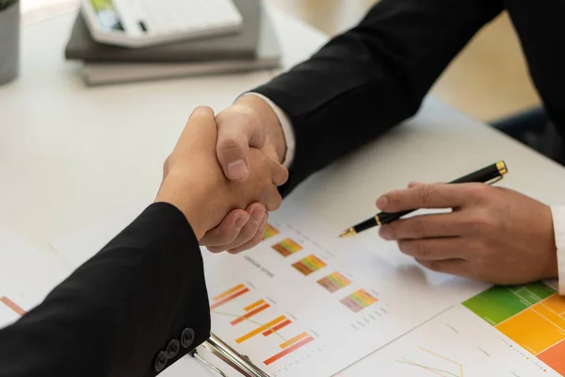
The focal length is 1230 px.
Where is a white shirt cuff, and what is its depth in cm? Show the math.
Position in the image: (284, 129)
Edges: (262, 94), (293, 159)
Apparent size = sqrt((293 - 262)^2 + (159 - 94)^2) = 72 px
True size: about 6.1 cm
Distance from the camera = focal length * true size / apparent size = 1230 * 6.1 / 72 = 104.2 cm
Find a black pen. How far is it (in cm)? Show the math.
Position in the image: (388, 218)
Edges: (339, 235), (505, 167)
Apparent size = sqrt((505 - 339)^2 + (235 - 167)^2) = 179 px
True size: about 14.5 cm
Distance from the camera = focal length * true size / apparent size = 1230 * 14.5 / 179 = 99.6 cm
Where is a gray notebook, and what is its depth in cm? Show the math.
Position in the image: (188, 69)
Edges: (85, 80), (279, 50)
Apparent size = sqrt((279 - 85)^2 + (80 - 50)^2) = 196 px
True size: about 18.9 cm
Distance from the camera = focal length * true size / apparent size = 1230 * 18.9 / 196 = 118.6 cm
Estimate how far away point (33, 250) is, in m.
0.950
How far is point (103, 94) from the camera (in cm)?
115.4
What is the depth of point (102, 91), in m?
1.159
